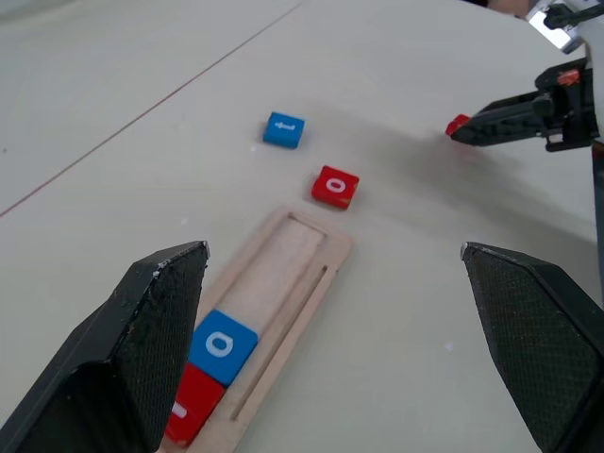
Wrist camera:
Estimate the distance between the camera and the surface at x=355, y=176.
That's 28.1 cm.
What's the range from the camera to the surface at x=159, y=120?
The surface at x=159, y=120 sits about 29.9 cm away.
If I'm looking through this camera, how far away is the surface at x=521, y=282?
That's 7.5 cm.
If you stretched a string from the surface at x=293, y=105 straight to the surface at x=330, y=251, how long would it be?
That's roughly 15.7 cm.
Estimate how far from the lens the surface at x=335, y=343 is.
About 20.6 cm from the camera.
